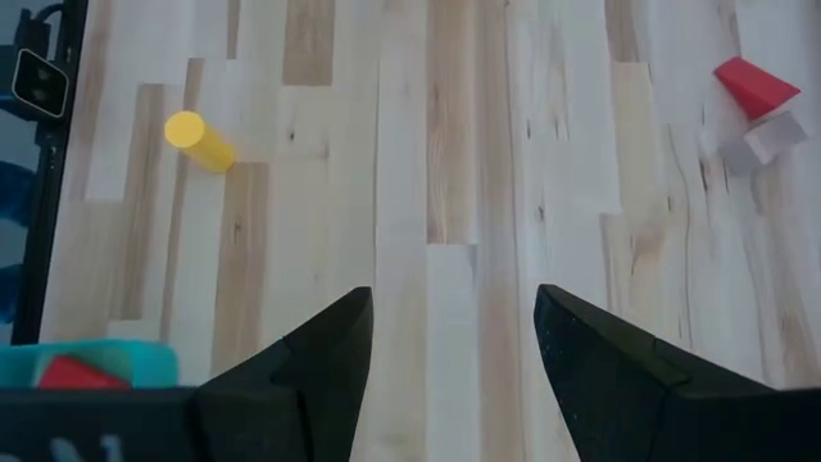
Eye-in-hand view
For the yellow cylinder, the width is 1 inch.
